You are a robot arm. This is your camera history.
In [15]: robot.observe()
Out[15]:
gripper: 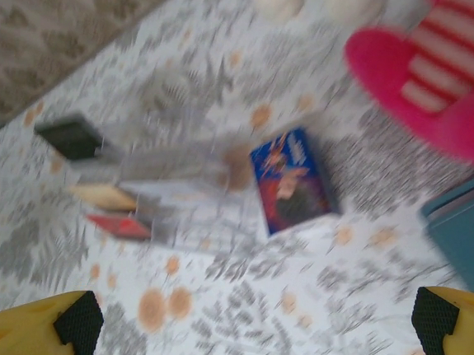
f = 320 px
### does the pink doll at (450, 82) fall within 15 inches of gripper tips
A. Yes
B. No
A

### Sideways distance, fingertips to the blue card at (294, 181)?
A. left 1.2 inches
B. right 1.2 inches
B

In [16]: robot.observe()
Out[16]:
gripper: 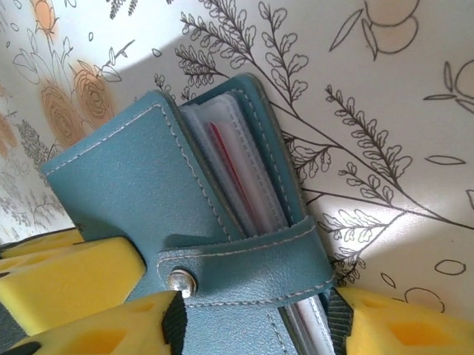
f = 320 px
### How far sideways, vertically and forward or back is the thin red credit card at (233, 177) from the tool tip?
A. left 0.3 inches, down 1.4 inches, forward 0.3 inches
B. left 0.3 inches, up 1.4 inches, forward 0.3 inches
B

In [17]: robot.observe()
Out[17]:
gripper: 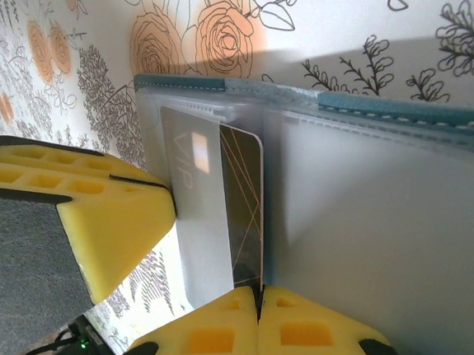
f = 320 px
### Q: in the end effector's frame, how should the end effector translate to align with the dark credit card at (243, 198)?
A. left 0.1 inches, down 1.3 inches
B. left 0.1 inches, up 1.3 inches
B

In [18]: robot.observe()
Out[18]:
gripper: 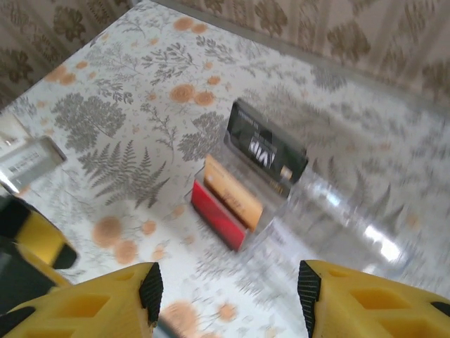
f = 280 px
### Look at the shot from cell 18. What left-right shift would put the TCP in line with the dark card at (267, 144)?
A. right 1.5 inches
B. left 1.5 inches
A

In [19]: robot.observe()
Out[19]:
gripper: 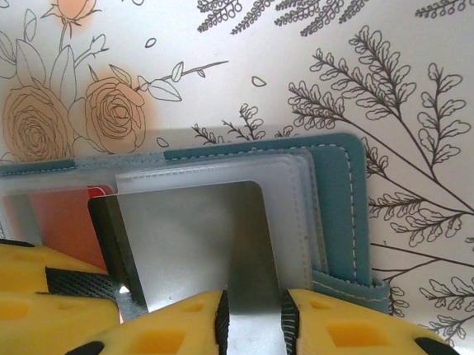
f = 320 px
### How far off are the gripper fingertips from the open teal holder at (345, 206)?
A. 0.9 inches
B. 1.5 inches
B

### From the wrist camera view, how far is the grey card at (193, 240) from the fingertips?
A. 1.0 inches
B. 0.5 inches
A

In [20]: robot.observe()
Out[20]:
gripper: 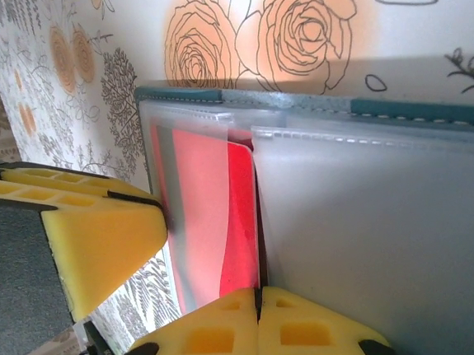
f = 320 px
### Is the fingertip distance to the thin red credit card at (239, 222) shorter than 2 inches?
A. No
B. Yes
B

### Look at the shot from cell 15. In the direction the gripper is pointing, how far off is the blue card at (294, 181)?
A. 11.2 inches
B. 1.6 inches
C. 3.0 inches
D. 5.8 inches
D

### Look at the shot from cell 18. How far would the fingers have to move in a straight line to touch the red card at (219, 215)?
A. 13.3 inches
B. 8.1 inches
B

